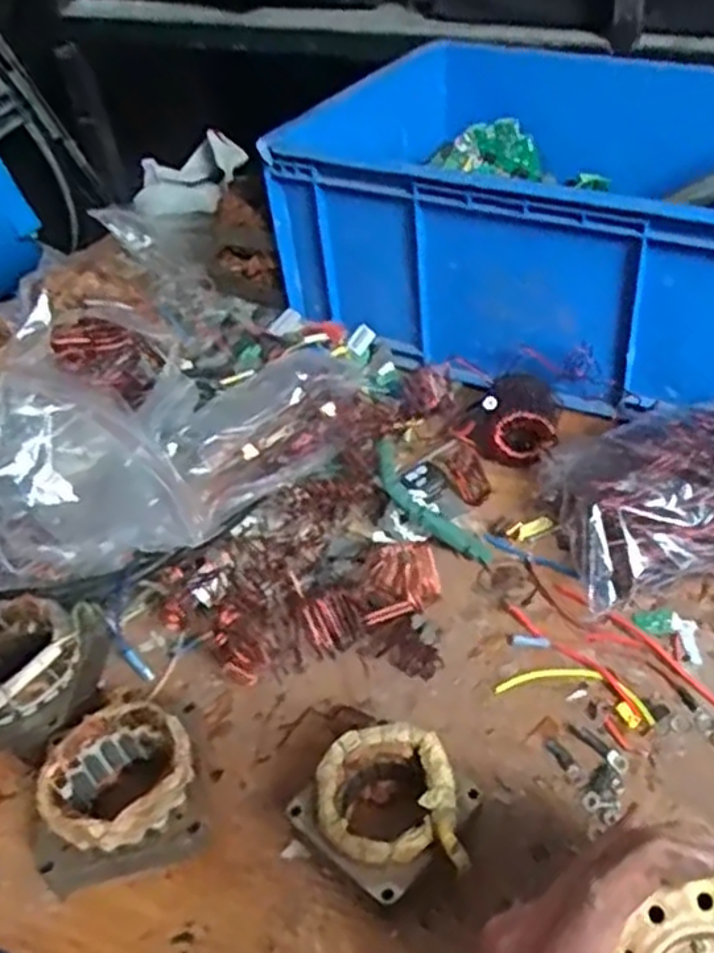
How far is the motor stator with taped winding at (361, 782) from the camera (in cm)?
42.3
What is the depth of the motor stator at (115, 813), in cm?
43.8
